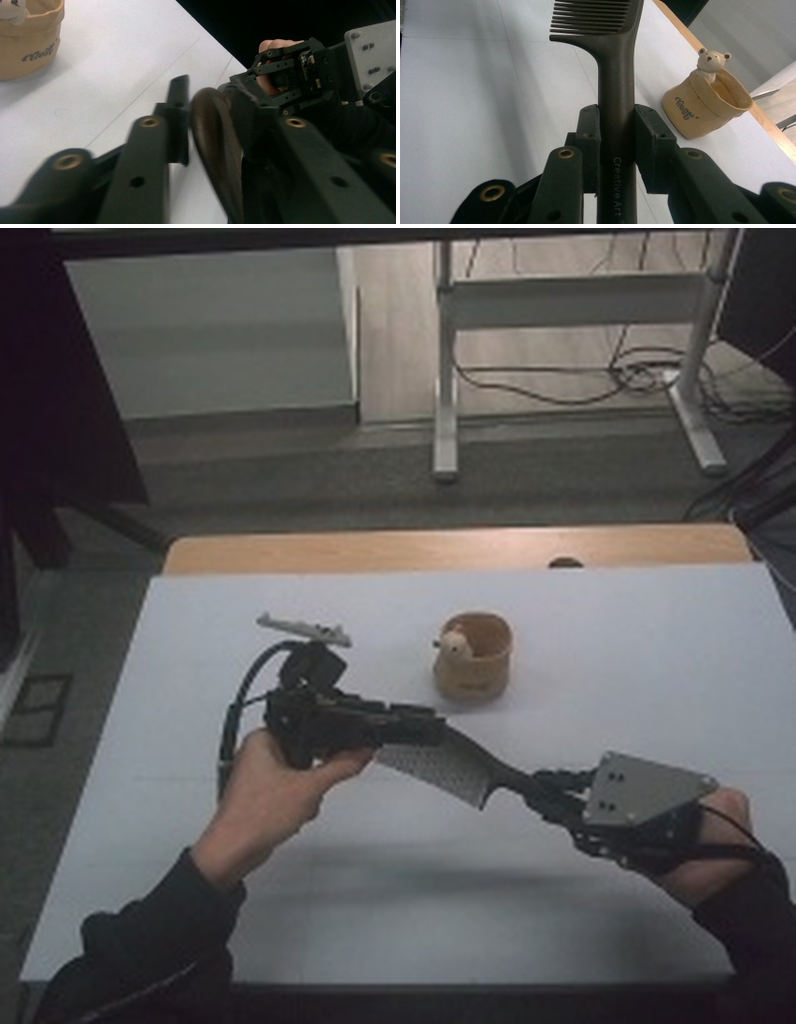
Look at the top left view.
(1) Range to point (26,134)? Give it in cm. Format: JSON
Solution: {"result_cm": 18.7}
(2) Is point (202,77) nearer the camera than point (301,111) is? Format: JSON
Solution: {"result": false}
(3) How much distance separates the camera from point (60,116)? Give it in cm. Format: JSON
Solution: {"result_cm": 21.3}
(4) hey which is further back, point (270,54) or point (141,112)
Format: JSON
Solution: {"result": "point (141,112)"}
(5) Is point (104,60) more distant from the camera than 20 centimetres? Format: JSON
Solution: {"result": true}
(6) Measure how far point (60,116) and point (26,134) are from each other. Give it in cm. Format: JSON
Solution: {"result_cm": 3.4}
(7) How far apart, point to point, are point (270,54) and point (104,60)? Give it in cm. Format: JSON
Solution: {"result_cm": 21.9}
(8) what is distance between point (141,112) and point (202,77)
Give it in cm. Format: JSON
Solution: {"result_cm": 17.0}
